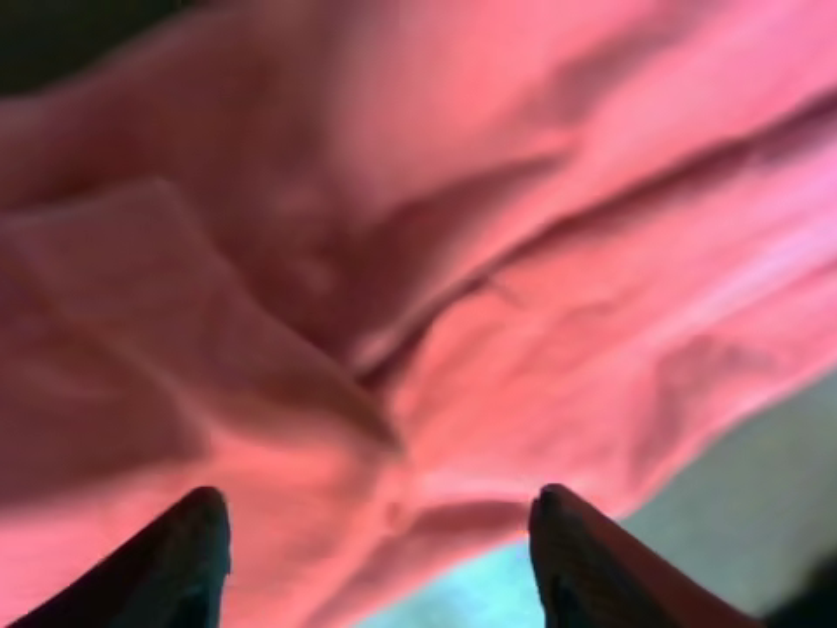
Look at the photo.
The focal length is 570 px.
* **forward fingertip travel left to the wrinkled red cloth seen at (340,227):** 6 centimetres
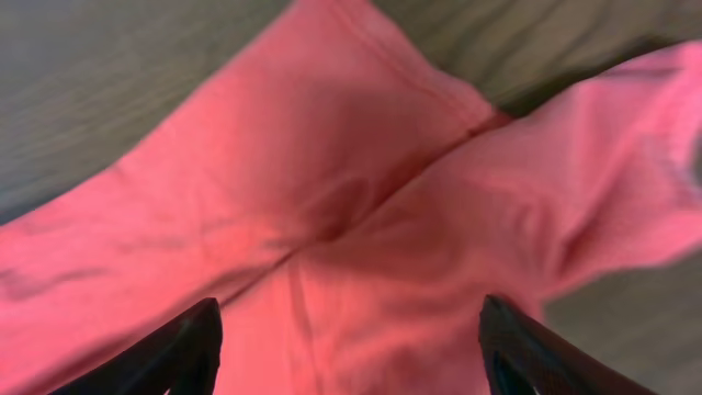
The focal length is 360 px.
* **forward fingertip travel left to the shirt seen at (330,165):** 12 centimetres
